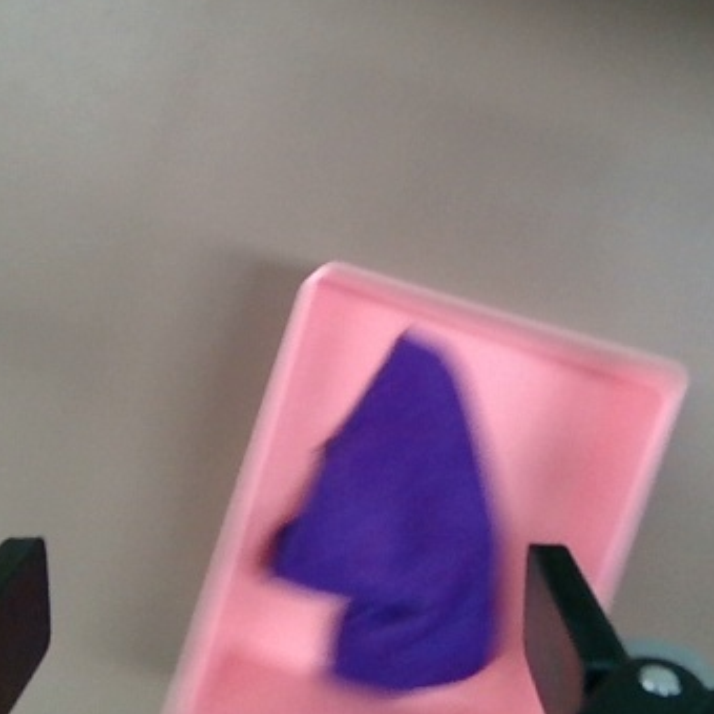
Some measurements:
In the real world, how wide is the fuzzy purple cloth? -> 15.2 centimeters
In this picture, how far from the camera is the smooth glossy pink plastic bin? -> 60.0 centimeters
